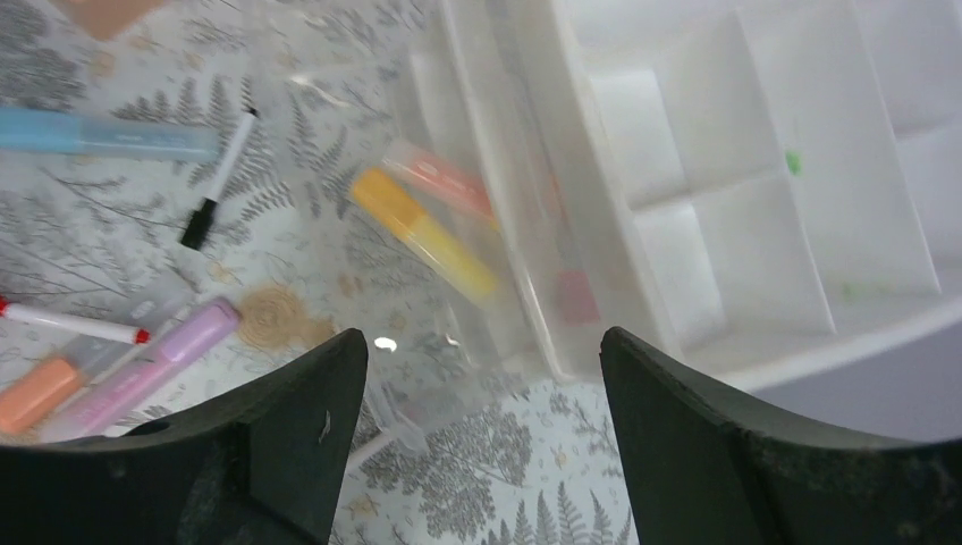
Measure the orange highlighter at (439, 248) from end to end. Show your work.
True size ~ 10.4 cm
Edges: (358, 177), (492, 294)
Size in the image = sqrt((492 - 358)**2 + (294 - 177)**2) = 178 px
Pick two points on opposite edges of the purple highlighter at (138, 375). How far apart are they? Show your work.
True size ~ 2.2 cm
Edges: (129, 363), (151, 393)
Size in the image = sqrt((151 - 129)**2 + (393 - 363)**2) = 37 px
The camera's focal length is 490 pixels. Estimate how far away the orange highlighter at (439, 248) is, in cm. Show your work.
Depth = focal length * true size / size in the image = 490 * 10.4 / 178 = 28.6 cm
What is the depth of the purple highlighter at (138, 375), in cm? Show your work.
Depth = focal length * true size / size in the image = 490 * 2.2 / 37 = 29.1 cm
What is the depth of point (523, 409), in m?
0.396
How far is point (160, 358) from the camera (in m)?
0.294
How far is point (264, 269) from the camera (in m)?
0.336
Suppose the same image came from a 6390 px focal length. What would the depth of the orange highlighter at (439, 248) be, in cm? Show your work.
Depth = focal length * true size / size in the image = 6390 * 10.4 / 178 = 373.3 cm
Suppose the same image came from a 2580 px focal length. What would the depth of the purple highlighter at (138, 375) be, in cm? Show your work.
Depth = focal length * true size / size in the image = 2580 * 2.2 / 37 = 153.4 cm
